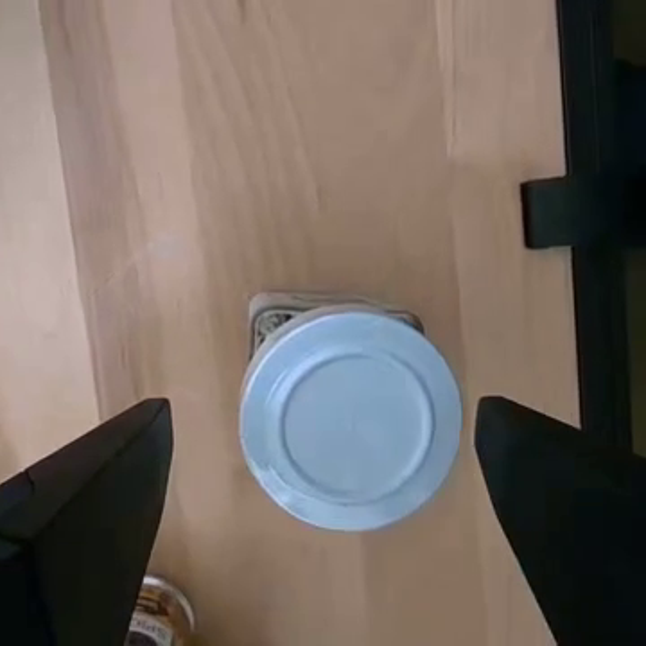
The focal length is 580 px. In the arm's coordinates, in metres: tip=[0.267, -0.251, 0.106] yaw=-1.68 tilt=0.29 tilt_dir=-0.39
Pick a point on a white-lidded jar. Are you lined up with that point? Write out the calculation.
White-lidded jar: at (352, 417)
Spot straight below the gripper: (312, 423)
Gap right in the picture ~ 0.008 m
Gap up in the picture ~ 0.002 m
Picture right, in the arm's axes = (cos(yaw), sin(yaw)) = (cos(-1.68), sin(-1.68)) = (-0.109, -0.994)
Picture up, in the arm's axes = (-sin(yaw), cos(yaw)) = (0.994, -0.109)
Move = gap right * picture right + gap up * picture up = 0.008 * (-0.109, -0.994) + 0.002 * (0.994, -0.109) = (0.001, -0.008) m
New position = tip + move = (0.267, -0.251) + (0.001, -0.008) = (0.268, -0.259) m
Length of the move = sqrt(0.001**2 + (-0.008)**2) = 0.008 m
Lined up (within 0.02 m)? 0.008 < 0.02, so yes
